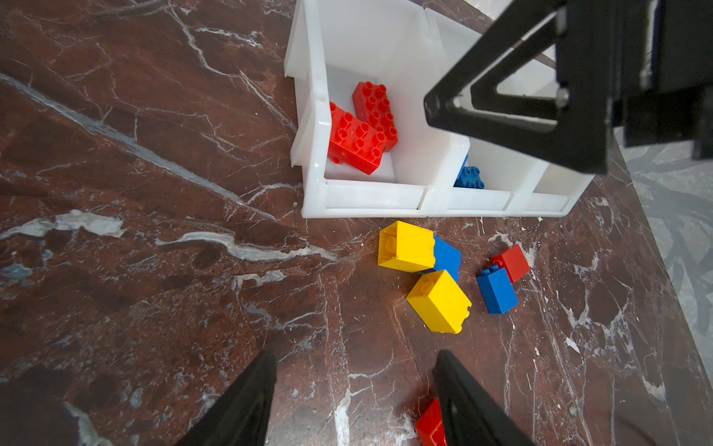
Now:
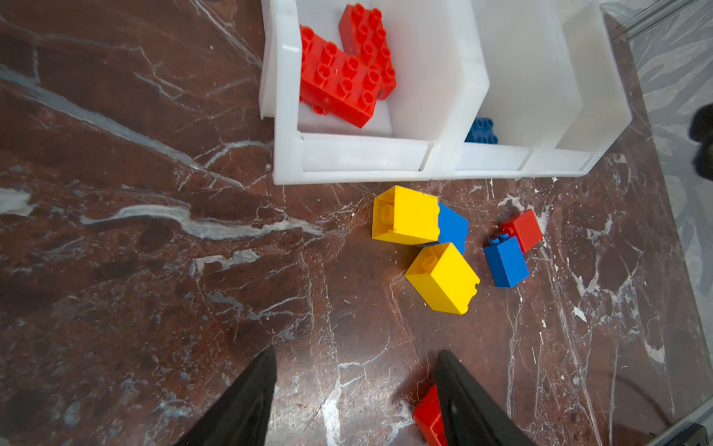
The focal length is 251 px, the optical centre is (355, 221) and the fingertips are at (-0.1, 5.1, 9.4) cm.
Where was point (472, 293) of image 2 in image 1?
[465, 314]
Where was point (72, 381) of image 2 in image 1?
[138, 370]
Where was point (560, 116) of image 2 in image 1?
[534, 166]
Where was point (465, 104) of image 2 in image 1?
[453, 157]
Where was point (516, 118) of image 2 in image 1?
[499, 167]
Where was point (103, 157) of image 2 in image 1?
[174, 195]
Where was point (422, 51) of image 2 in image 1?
[418, 117]
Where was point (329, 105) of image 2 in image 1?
[345, 157]
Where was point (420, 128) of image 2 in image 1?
[418, 176]
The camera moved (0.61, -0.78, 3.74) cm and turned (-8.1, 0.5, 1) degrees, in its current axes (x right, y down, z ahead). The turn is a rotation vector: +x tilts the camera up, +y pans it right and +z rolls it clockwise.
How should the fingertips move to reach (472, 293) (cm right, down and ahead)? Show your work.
Same point in image 1: (465, 314)
Lens distortion: small
Without the rotation = (465, 314) rotated by (8.1, -0.5, -1) degrees = (459, 273)
Shift in y = 273 - 293 = -20 px
Pixels from centre = 273 - 221 = 52 px
Depth = (focal length * move down - pixels from centre * move ahead) / shift = (251 * (-0.78) - 52 * 3.74) / (-20) = (-195.78 - 194.48) / (-20) = -390.26 / (-20) = 19.5 cm
Right of the camera ≈ 9.1 cm
Down from the camera ≈ 5.2 cm
Offset = (right, down, depth) - fingertips = (9.1, 5.2, 19.5) - (-0.1, 5.1, 9.4) = (9.2, 0.1, 10.1) cm
Between the fingers? no
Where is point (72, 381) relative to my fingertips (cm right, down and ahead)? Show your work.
Same point in image 1: (138, 370)
Lens distortion: small
Without the rotation = (138, 370) rotated by (8.1, -0.5, -1) degrees = (152, 330)
Shift in x = 152 - 72 = 80 px
Pixels from centre = 152 - 355 = -203 px
Depth = (focal length * move right - pixels from centre * move ahead) / shift = (251 * 0.61 - (-203) * 3.74) / 80 = (153.11 - (-759.22)) / 80 = 912.33 / 80 = 11.4 cm
Right of the camera ≈ -12.9 cm
Down from the camera ≈ 6.8 cm
Offset = (right, down, depth) - fingertips = (-12.9, 6.8, 11.4) - (-0.1, 5.1, 9.4) = (-12.8, 1.7, 2.0) cm
Between the fingers? no
